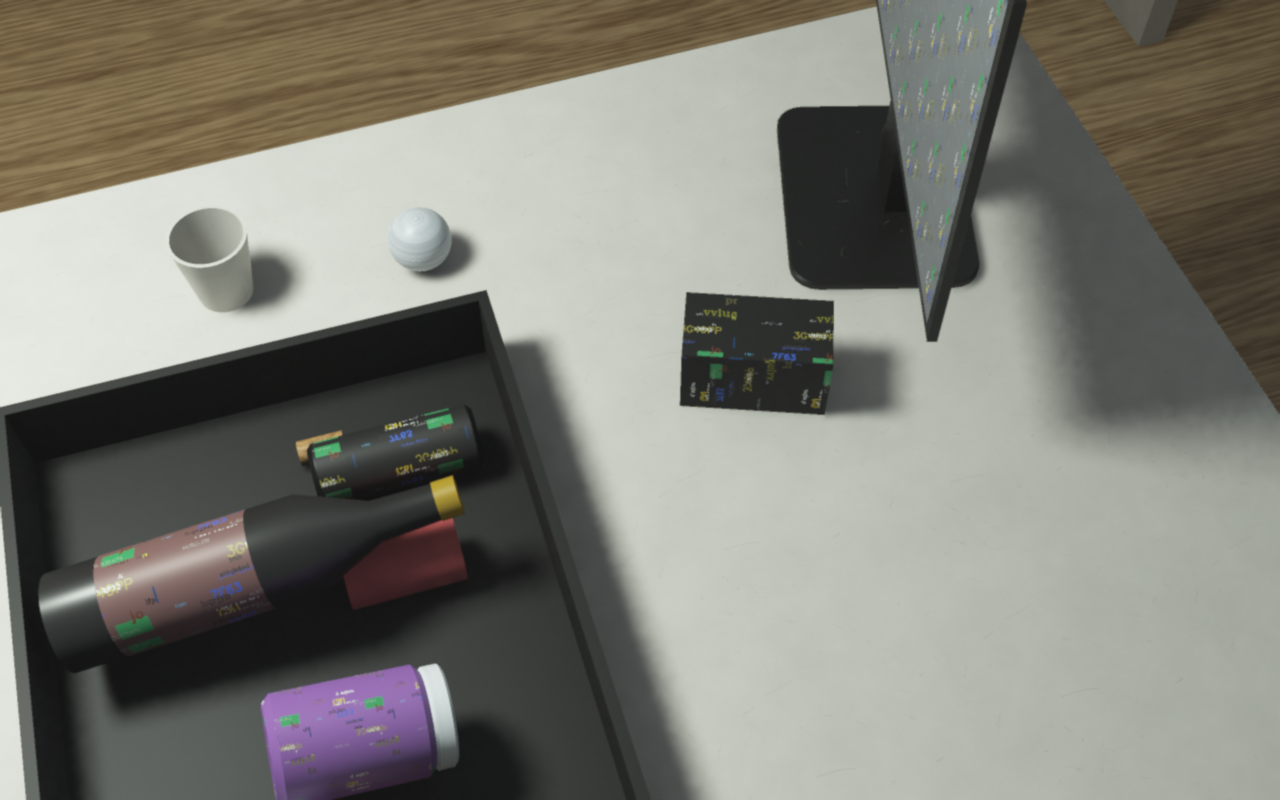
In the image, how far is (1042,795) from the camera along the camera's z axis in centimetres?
110.7

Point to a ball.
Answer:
[419,239]

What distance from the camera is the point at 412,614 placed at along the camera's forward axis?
1186 millimetres

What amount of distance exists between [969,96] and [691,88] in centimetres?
54.0

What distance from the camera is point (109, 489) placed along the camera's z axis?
1249 mm

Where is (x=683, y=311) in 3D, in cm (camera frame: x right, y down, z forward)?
(3.8, -7.8, 135.4)

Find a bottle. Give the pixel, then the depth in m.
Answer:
[223, 570], 1.088 m

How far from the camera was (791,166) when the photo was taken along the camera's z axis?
143.7 centimetres

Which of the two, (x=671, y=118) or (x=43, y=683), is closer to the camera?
(x=43, y=683)

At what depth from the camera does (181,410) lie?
1.265 m

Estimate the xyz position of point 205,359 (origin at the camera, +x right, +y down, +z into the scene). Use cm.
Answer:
(-34.9, -3.2, 123.4)

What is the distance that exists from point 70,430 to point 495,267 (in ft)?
1.268

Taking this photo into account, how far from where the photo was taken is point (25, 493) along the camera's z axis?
1.207 meters

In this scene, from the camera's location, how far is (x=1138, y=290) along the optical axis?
4.481ft

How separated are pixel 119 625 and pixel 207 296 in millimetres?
350

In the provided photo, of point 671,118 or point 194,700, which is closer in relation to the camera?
point 194,700

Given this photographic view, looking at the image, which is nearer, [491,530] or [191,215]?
[491,530]

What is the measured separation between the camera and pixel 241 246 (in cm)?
129.9

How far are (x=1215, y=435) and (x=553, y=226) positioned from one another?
603mm
